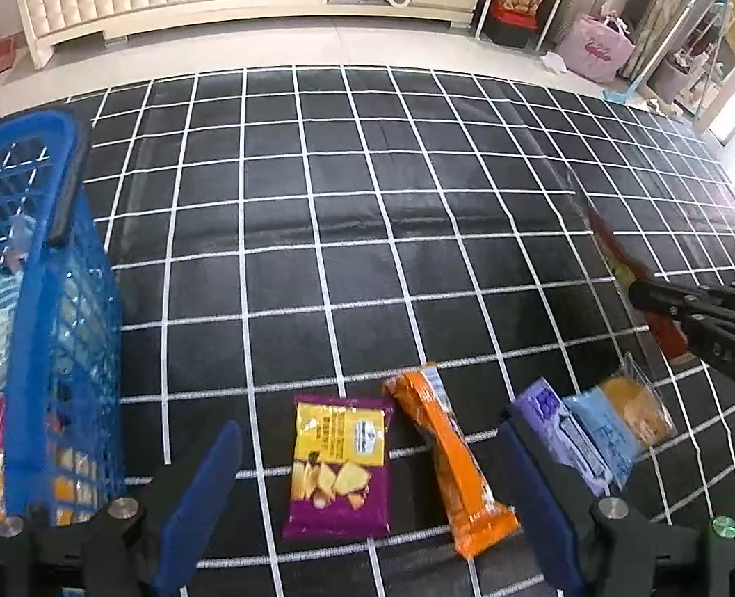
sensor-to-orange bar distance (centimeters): 19.2
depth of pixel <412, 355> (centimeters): 25.4
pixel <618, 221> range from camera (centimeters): 35.0
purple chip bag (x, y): <338, 474>
